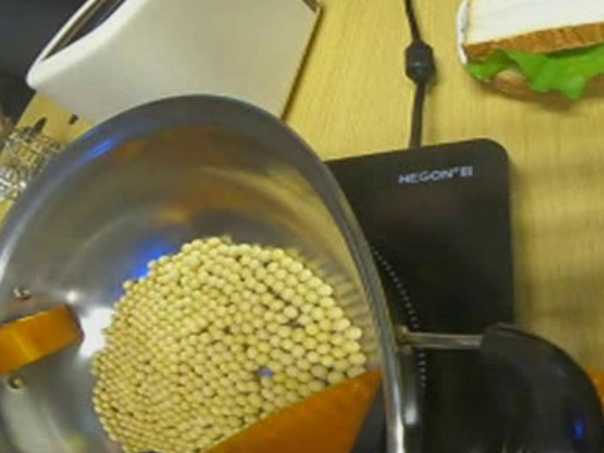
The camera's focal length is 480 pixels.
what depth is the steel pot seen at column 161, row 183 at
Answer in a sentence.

Looking through the camera, the steel pot seen at column 161, row 183 is about 0.242 m away.

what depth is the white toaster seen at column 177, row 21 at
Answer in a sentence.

Looking through the camera, the white toaster seen at column 177, row 21 is about 0.240 m away.

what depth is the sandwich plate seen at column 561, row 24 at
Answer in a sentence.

Looking through the camera, the sandwich plate seen at column 561, row 24 is about 0.182 m away.

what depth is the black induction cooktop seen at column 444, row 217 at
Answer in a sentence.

Looking through the camera, the black induction cooktop seen at column 444, row 217 is about 0.184 m away.

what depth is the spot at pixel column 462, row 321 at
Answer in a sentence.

Looking through the camera, the spot at pixel column 462, row 321 is about 0.160 m away.

